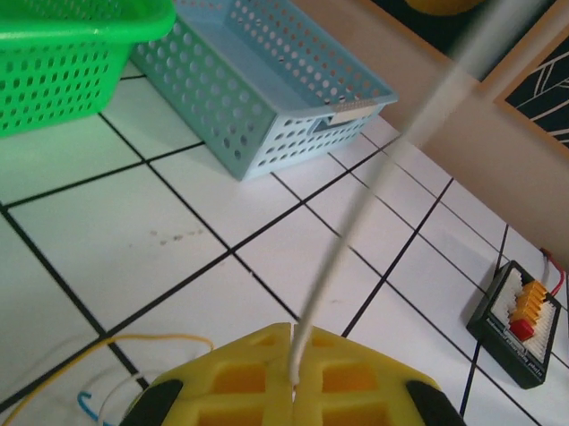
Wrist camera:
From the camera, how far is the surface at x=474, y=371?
Roughly 28.9 cm
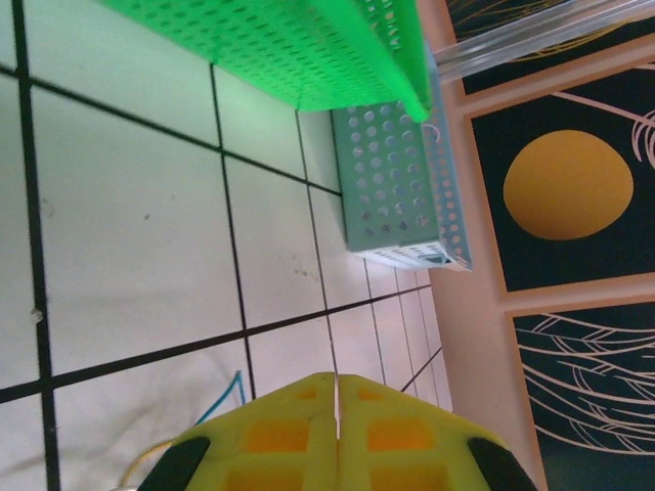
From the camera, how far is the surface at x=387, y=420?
Roughly 7.1 cm
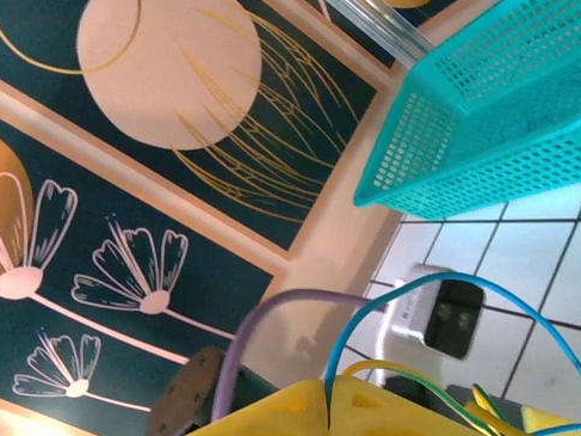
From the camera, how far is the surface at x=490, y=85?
Roughly 64.3 cm
